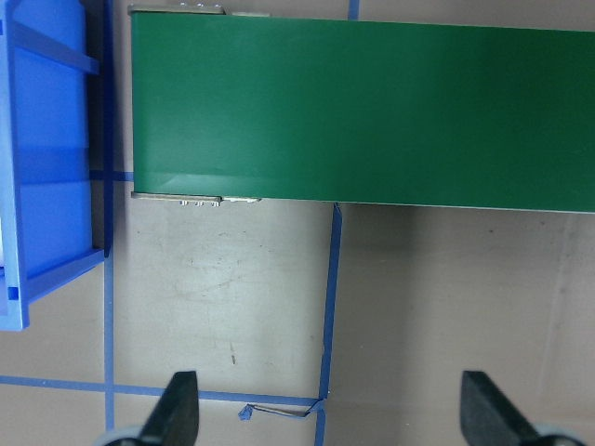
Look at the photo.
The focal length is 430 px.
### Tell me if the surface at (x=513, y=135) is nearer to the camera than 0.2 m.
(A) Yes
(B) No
(B) No

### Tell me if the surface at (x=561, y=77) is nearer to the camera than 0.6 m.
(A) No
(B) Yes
(B) Yes

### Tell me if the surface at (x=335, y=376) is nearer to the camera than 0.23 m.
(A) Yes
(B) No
(B) No

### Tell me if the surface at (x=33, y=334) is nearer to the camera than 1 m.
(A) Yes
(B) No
(A) Yes

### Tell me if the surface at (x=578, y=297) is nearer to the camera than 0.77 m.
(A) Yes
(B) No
(A) Yes

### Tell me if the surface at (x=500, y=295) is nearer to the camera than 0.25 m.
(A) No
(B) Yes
(A) No

